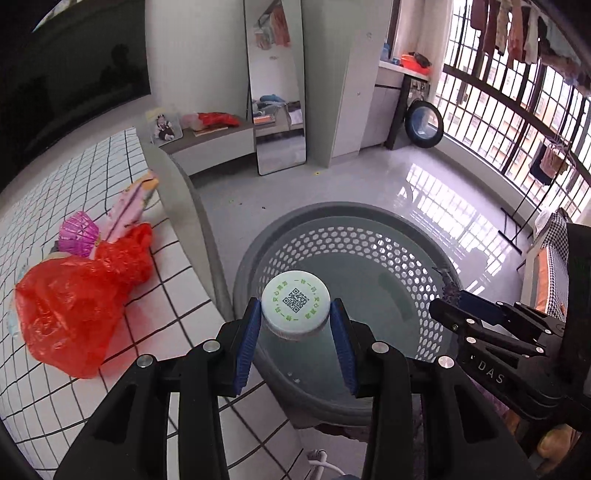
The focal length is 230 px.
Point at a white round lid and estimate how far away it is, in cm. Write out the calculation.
Position in the image: (296, 299)
Edge pixels: (263, 316), (328, 291)
Apparent size = sqrt((328 - 263)**2 + (316 - 291)**2) = 70 px
True size ~ 3.7 cm
Depth = focal length * true size / apparent size = 230 * 3.7 / 70 = 12.2 cm
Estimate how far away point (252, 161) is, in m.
1.620
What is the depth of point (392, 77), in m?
1.388
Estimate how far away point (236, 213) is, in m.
1.282
